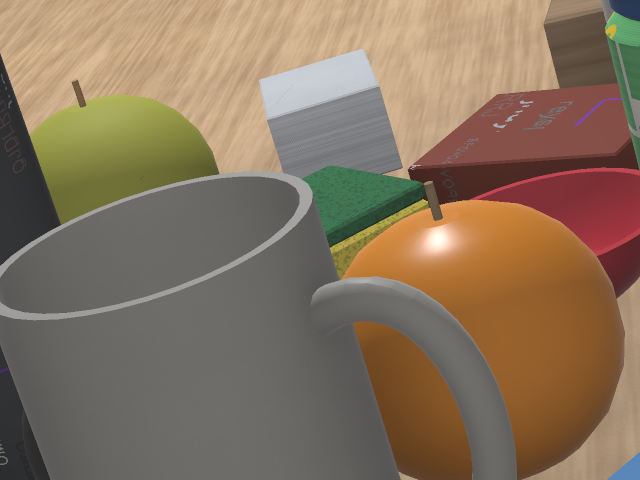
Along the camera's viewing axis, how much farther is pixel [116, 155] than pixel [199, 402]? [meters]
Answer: Pixel [116, 155] sits 0.286 m further back.
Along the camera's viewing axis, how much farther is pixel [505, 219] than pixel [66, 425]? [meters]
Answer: Pixel [505, 219] sits 0.078 m further back.
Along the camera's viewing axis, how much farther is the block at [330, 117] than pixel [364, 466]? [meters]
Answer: The block at [330, 117] sits 0.342 m further back.
